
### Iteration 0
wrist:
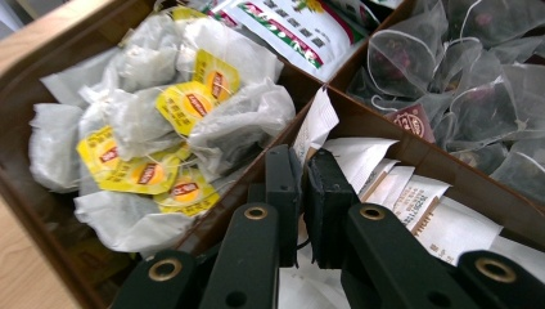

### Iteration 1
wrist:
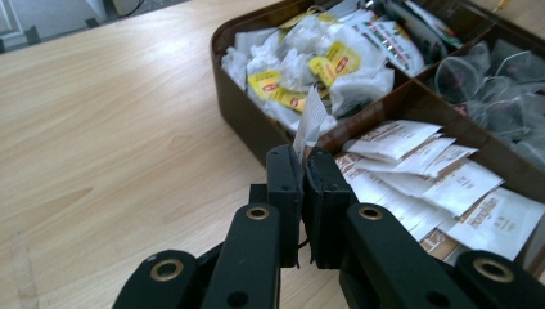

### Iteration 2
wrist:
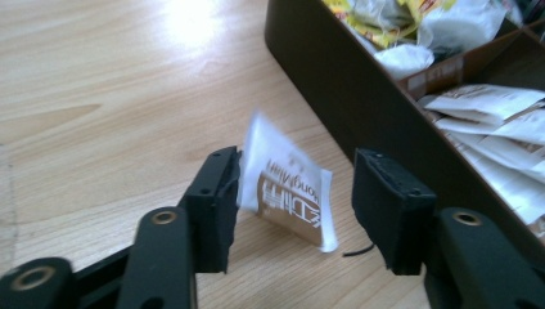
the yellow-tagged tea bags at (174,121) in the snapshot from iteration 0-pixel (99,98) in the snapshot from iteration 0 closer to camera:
yellow-tagged tea bags at (174,121) in the snapshot from iteration 0
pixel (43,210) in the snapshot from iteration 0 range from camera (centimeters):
13.1
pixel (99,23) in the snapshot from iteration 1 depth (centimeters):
129.6
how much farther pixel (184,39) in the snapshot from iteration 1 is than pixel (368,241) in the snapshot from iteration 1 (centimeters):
24.7
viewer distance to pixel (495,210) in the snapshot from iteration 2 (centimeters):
10.2
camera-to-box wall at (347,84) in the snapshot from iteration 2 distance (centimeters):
14.6
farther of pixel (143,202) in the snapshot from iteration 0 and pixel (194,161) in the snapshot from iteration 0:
pixel (194,161) in the snapshot from iteration 0
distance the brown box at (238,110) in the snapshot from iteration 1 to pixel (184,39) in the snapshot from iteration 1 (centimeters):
15.6
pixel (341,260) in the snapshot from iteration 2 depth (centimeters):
14.4
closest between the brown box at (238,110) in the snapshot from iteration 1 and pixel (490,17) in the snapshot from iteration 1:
brown box at (238,110) in the snapshot from iteration 1
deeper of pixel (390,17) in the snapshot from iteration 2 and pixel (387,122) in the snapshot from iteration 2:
pixel (390,17) in the snapshot from iteration 2
